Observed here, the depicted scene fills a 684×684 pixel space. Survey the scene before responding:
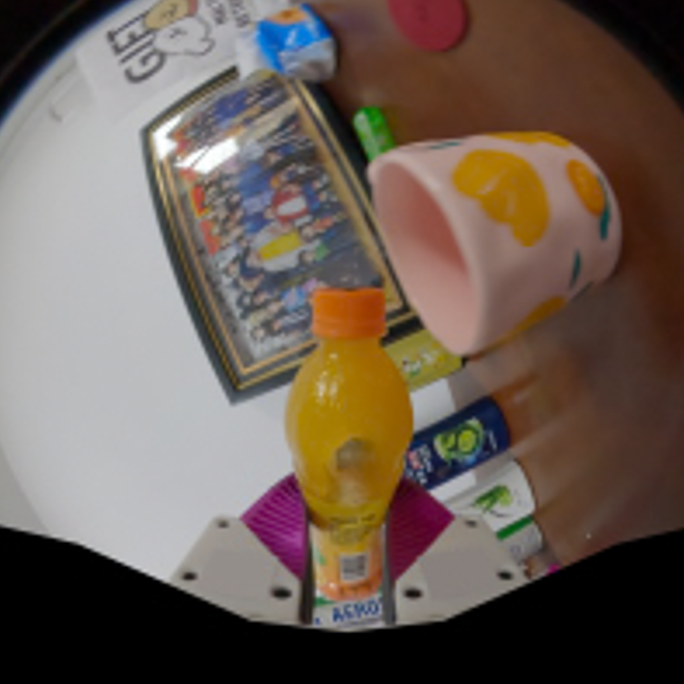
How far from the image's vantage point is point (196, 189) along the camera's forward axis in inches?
17.18

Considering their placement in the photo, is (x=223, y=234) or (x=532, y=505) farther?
(x=223, y=234)

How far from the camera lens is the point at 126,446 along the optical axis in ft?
1.79

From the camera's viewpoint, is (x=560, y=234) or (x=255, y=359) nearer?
(x=560, y=234)

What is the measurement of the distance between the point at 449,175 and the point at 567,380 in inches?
7.23

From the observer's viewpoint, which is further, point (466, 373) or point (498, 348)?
point (466, 373)

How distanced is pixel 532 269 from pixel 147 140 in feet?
2.23

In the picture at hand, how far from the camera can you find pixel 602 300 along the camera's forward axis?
0.12 meters

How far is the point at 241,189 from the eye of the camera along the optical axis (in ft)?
1.40

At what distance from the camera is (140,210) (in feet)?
1.59

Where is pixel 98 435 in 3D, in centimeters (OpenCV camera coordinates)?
(-61.4, 22.4, 54.2)

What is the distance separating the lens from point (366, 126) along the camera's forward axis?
0.906ft

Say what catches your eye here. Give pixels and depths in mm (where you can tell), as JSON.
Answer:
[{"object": "white table", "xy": [81, 352]}, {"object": "pink cup", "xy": [505, 223], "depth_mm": 79}, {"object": "orange drink bottle", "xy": [345, 428]}]

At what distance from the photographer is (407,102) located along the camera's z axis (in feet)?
0.68

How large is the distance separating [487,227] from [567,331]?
5.48 inches

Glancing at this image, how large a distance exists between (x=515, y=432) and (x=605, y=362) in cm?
20.0

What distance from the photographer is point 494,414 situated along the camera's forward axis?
1.058 feet

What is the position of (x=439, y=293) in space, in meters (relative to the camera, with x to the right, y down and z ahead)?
(0.050, -0.026, 0.150)
